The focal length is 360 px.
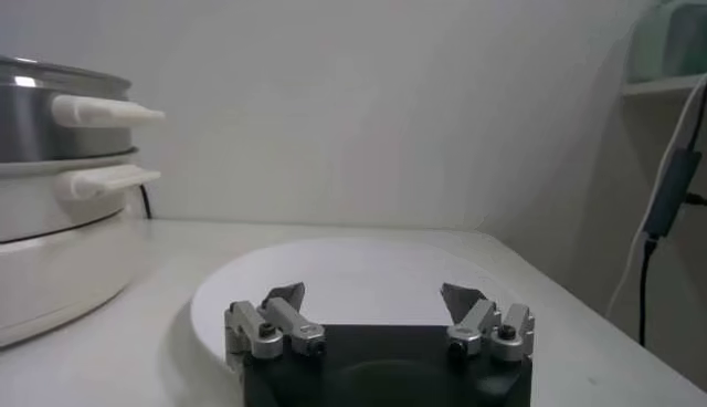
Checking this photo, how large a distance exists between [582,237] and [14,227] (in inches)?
32.33

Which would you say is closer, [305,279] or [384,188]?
[305,279]

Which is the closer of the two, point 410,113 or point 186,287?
point 186,287

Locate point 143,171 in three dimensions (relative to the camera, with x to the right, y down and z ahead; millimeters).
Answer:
(-213, -33, 357)

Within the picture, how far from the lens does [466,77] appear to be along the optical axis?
62.3 centimetres

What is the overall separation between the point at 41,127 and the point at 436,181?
549 mm

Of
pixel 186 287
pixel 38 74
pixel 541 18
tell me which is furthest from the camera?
pixel 541 18

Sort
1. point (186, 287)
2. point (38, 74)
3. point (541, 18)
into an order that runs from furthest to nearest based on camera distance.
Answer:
1. point (541, 18)
2. point (186, 287)
3. point (38, 74)

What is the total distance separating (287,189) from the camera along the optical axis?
0.658 m

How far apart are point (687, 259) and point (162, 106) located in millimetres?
960

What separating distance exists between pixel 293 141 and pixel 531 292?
0.441 meters

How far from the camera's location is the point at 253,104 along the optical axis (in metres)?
0.625

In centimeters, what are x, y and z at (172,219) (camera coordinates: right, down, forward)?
(-34.0, 2.6, 66.3)

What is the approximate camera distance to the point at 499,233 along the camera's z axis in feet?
2.275

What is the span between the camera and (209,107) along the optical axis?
0.625 meters

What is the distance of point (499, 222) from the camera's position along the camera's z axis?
0.687 meters

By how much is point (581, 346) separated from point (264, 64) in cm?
58.9

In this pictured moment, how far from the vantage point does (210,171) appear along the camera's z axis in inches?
25.50

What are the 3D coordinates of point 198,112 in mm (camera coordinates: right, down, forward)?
(-277, -161, 625)

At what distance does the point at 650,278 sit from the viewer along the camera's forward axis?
26.34 inches

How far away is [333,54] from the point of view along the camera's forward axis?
60.9 centimetres

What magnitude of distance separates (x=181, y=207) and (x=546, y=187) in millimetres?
677
